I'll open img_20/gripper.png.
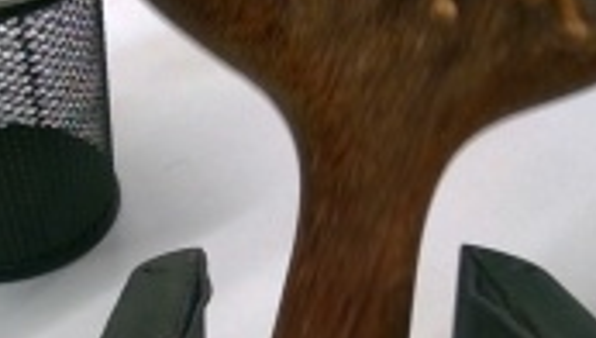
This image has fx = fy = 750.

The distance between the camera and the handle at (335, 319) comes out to 8.3 cm.
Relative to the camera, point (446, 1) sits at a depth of 8.1 cm.
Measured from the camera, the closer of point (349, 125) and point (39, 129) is point (349, 125).
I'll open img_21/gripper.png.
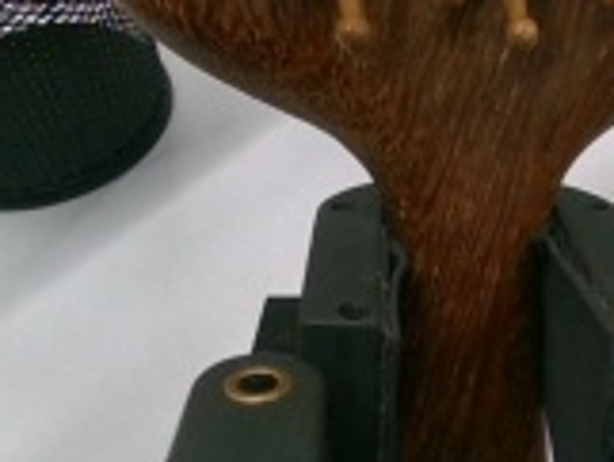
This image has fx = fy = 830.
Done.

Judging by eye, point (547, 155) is 8.6 cm from the camera.
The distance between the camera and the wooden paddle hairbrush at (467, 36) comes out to 8.4 cm.
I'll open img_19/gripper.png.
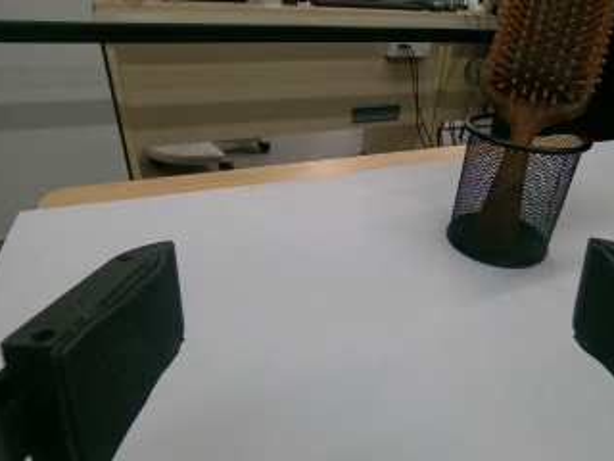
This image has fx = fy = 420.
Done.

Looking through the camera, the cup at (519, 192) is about 28.4 cm away.
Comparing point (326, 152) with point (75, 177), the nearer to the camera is point (75, 177).
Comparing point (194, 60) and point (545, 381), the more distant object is point (194, 60).
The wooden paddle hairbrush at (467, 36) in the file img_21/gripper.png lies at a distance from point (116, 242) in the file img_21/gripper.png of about 17.1 cm.
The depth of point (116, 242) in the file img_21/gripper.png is 23.8 cm.
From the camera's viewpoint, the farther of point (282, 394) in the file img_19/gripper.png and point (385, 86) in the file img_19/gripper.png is point (385, 86) in the file img_19/gripper.png.
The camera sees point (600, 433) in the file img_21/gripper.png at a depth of 7.2 cm.
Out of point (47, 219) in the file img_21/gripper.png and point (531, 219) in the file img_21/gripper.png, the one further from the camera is point (47, 219) in the file img_21/gripper.png.
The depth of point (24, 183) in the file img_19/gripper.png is 129.0 cm.
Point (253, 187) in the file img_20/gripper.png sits 29.1 cm from the camera.
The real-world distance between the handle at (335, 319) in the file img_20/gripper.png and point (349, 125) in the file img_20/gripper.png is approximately 2.1 cm.
